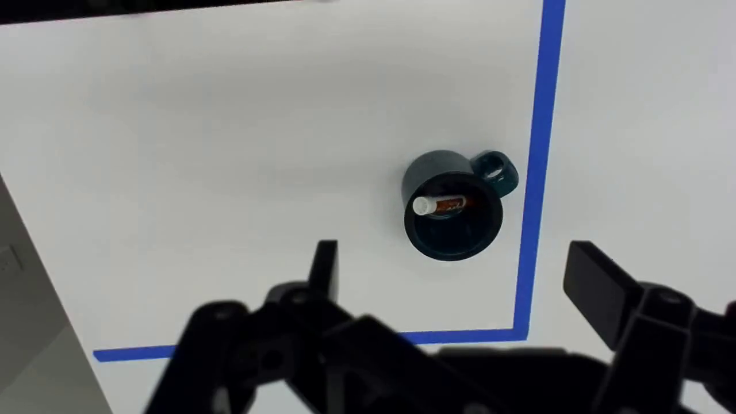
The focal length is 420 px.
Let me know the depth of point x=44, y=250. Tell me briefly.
Maybe 22 inches.
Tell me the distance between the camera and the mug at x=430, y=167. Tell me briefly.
Roughly 18 inches from the viewpoint.
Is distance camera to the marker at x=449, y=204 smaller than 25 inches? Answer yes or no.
yes
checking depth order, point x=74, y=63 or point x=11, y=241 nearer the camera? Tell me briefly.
Going with point x=74, y=63.
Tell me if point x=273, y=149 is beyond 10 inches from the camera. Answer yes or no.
yes
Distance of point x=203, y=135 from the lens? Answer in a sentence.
I'd estimate 19 inches.
